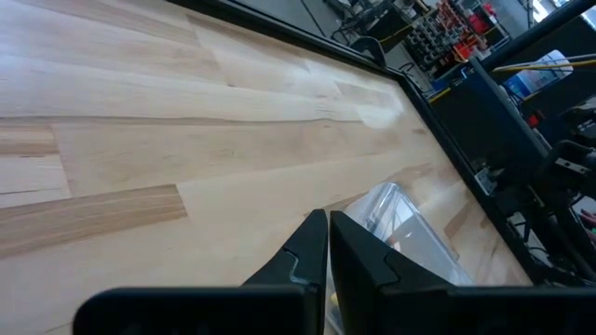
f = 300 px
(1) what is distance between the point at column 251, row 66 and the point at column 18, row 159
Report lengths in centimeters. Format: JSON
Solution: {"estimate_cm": 19.4}
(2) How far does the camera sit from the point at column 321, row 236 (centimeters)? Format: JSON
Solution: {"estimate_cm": 8.3}
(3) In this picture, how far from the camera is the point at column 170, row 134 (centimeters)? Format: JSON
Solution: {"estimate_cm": 19.0}
